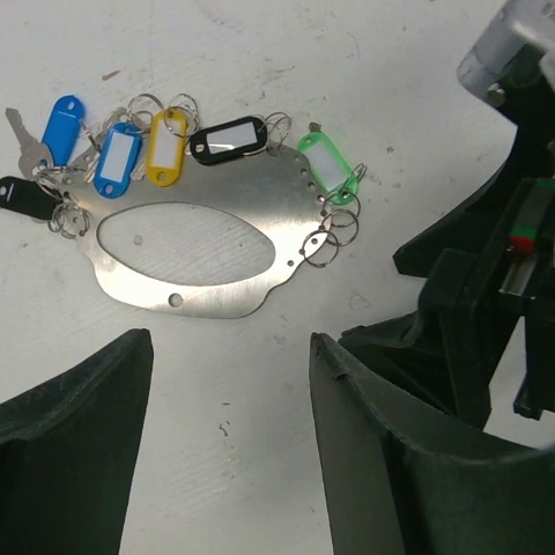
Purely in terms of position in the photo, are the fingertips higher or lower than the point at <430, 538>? The fingertips are higher in the photo.
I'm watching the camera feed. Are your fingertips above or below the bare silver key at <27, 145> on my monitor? In the frame, the fingertips are below the bare silver key at <27, 145>.
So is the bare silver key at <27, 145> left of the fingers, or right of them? For the bare silver key at <27, 145>, it's left.
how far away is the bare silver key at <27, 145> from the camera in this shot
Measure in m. Maybe 0.329 metres.
